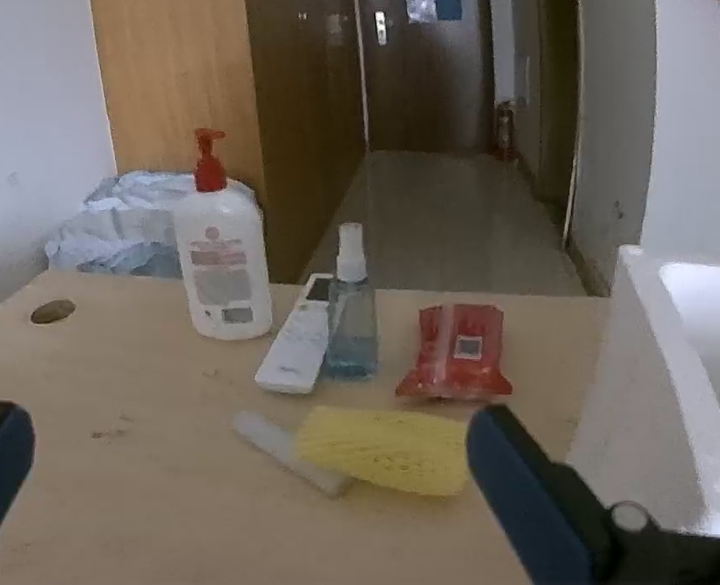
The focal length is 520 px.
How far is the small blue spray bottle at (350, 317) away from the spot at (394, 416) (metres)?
0.095 metres.
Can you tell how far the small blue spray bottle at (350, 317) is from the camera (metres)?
0.403 metres.
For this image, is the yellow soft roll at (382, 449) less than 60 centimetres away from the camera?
Yes.
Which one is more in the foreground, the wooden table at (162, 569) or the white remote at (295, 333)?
The wooden table.
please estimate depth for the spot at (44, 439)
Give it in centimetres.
34.3 centimetres.
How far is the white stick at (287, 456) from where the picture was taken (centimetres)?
34.5 centimetres.
